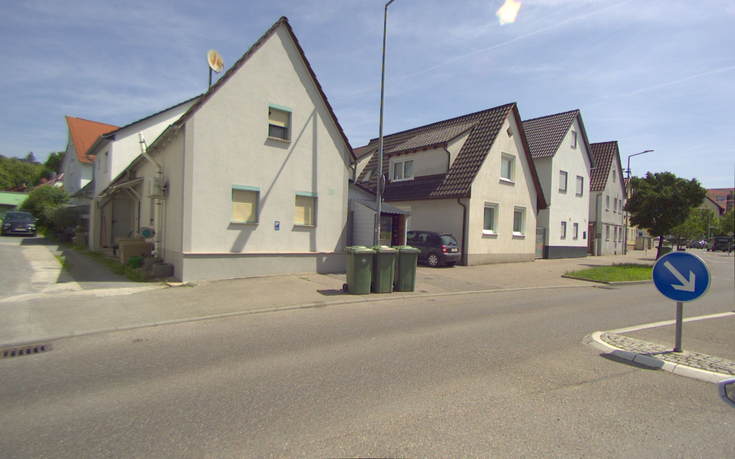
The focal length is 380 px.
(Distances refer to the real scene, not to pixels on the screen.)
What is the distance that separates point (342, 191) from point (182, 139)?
489 centimetres

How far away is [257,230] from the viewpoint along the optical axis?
10.5m

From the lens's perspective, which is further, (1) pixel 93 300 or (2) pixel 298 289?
(2) pixel 298 289

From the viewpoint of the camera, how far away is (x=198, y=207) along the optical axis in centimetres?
948

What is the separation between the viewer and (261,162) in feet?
34.4

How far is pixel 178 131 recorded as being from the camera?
9490mm

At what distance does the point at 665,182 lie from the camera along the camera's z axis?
18.3 m

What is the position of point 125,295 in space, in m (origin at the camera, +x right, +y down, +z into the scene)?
(-4.67, 1.16, 7.18)

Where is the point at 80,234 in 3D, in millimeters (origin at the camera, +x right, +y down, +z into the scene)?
(-13541, 97, 17620)

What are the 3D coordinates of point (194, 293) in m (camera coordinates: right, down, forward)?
(-3.54, 1.19, 7.56)

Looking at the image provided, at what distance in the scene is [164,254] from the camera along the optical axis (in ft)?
35.3

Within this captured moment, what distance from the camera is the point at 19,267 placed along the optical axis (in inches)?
386

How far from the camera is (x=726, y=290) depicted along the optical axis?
10.1m

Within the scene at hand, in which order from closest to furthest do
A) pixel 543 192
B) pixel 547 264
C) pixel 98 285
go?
pixel 98 285 < pixel 547 264 < pixel 543 192

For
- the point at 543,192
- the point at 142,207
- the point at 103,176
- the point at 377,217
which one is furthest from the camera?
the point at 543,192

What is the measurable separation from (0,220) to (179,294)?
94.9 ft

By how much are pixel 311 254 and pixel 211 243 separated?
9.63 ft

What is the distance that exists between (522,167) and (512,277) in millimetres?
9871

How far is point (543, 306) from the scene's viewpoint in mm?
7547

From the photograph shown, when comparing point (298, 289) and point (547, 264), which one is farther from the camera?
point (547, 264)

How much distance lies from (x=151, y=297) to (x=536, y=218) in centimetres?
2119

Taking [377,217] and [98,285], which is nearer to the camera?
[98,285]

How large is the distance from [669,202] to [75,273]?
894 inches
